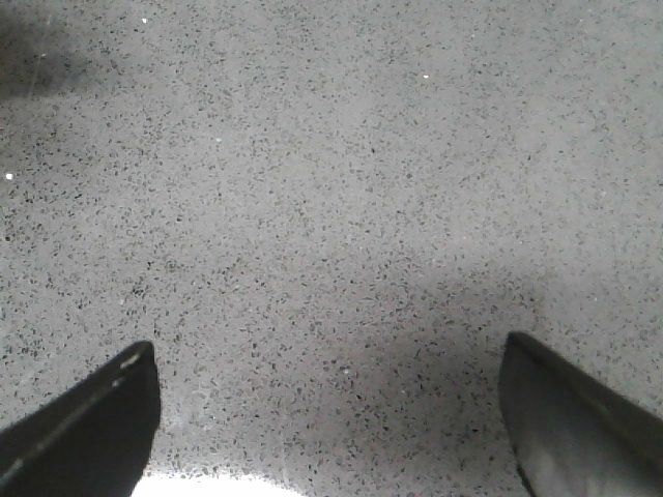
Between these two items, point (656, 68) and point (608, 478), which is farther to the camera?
point (656, 68)

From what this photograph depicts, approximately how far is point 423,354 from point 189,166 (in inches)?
6.88

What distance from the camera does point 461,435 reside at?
259mm

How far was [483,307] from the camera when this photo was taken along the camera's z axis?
0.281 meters

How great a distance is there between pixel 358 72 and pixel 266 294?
0.155 metres

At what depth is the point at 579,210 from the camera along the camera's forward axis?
0.981 feet

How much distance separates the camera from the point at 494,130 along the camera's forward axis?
31.6 centimetres

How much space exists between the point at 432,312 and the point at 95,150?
0.726ft

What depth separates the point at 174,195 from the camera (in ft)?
0.991

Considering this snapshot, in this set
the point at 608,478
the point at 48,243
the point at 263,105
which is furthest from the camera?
the point at 263,105

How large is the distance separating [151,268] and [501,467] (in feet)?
0.693

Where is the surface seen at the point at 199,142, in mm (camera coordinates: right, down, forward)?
(-79, -58, 314)

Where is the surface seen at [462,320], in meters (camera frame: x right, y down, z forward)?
(0.073, 0.046, 0.278)

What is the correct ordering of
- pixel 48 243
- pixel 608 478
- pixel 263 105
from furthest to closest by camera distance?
pixel 263 105
pixel 48 243
pixel 608 478

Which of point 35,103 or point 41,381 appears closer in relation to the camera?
point 41,381

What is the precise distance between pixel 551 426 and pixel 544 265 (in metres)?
0.211

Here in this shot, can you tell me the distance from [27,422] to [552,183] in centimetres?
29.4

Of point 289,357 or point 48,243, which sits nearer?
point 289,357

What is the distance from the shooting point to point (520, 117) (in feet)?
1.048

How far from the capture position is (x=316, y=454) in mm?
257

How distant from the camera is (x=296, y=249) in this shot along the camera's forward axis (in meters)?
0.291

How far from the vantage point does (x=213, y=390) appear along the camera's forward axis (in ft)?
0.874

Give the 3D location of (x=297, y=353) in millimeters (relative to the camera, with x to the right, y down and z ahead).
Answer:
(-16, 63, 272)
